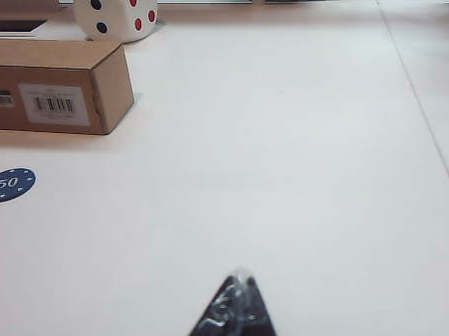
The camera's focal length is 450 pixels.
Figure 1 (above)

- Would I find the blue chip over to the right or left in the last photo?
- left
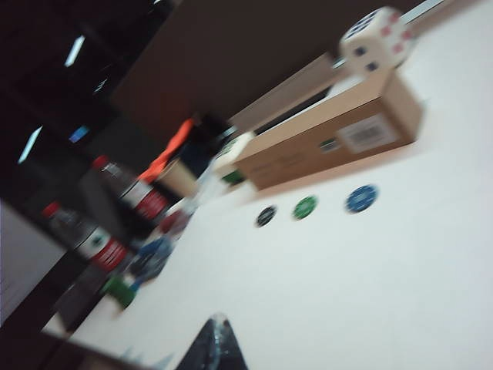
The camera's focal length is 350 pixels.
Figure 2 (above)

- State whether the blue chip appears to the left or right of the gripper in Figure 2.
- right
